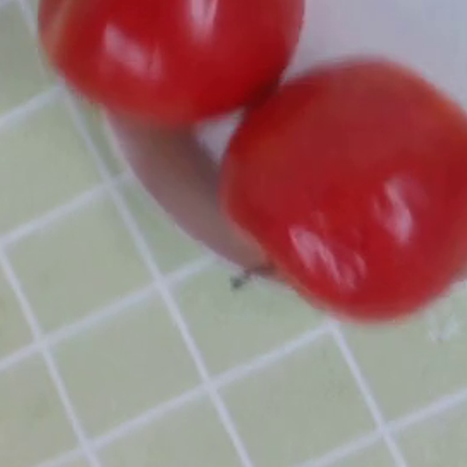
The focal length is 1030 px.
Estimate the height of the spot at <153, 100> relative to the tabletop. about 2.7 inches
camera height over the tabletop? about 14.0 inches
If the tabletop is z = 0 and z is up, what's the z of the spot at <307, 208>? about 3.1 inches
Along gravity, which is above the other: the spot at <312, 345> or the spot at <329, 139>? the spot at <329, 139>
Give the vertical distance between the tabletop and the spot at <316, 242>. about 3.0 inches
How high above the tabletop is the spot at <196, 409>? about 0.0 inches
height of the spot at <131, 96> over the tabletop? about 2.8 inches
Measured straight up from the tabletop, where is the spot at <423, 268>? about 2.5 inches
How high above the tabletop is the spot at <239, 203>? about 2.7 inches
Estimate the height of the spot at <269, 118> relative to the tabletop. about 2.7 inches
